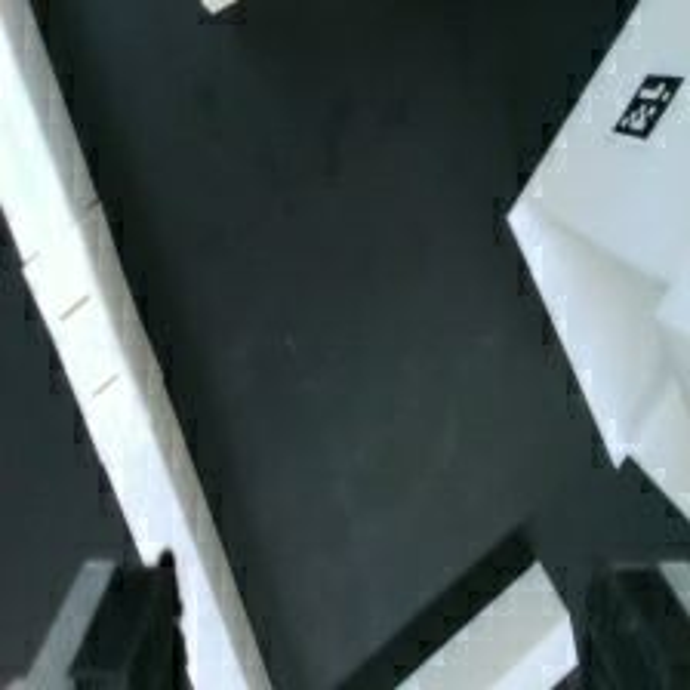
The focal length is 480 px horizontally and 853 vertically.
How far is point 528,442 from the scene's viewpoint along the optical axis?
0.270m

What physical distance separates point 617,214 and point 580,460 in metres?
0.117

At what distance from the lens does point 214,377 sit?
229 millimetres

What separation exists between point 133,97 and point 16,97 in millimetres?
44

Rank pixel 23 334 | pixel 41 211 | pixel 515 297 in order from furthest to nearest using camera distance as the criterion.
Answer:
pixel 515 297 → pixel 23 334 → pixel 41 211

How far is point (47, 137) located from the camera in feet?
0.573

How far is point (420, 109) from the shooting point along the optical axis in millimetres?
226

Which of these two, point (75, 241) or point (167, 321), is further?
point (167, 321)

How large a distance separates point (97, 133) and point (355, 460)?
0.144 meters

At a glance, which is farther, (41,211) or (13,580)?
(13,580)

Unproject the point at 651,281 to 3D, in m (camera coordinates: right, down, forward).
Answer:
(0.101, -0.011, 0.164)

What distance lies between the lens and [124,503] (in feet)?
0.652

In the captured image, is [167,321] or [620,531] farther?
[620,531]

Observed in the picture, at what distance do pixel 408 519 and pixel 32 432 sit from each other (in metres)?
0.181

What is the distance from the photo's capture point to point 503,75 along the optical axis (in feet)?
0.759

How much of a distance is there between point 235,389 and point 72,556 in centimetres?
8.7

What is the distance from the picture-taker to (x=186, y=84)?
20.5 cm

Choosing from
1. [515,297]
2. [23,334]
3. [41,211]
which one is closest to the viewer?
[41,211]

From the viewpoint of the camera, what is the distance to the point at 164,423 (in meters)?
0.213

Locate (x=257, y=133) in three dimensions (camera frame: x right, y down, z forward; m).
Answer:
(-0.041, -0.051, 0.214)

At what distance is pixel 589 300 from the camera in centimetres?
25.7

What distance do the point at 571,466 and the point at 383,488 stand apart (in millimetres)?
111

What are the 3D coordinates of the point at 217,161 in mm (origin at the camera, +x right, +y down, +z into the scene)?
(-58, -44, 213)
